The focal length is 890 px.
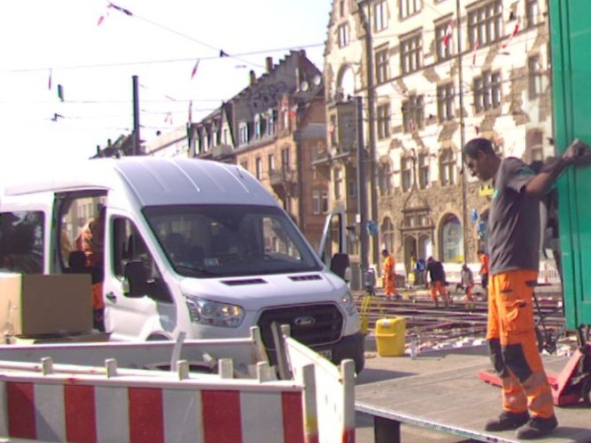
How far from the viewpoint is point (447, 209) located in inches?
2024

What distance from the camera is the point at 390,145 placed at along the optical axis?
57858 millimetres

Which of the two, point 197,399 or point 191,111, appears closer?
point 197,399

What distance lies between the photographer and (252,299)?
8793 millimetres

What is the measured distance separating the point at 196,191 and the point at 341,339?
2475 millimetres

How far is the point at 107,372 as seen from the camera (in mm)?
5712

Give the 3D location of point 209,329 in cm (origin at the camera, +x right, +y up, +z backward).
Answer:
(-77, -99, -867)

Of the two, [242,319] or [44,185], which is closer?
[242,319]

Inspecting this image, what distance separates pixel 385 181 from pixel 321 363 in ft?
166

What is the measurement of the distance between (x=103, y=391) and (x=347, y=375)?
332cm

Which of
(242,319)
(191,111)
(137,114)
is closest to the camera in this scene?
(242,319)

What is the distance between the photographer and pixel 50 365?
673 centimetres

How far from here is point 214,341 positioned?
8412 mm

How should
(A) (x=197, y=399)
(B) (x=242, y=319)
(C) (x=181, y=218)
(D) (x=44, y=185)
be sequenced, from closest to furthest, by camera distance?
1. (A) (x=197, y=399)
2. (B) (x=242, y=319)
3. (C) (x=181, y=218)
4. (D) (x=44, y=185)

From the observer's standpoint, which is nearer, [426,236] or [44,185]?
[44,185]

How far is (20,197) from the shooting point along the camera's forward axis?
40.2 ft

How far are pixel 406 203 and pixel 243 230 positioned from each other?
46.5 meters

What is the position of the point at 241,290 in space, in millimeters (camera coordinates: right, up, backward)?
(-503, -668, -9078)

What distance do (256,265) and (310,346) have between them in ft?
7.48

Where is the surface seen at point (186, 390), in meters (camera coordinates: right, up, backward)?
(-0.55, -0.87, -4.87)

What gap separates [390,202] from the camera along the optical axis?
57.8 metres

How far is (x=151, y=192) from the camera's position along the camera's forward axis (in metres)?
10.0

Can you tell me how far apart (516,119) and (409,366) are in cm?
3494
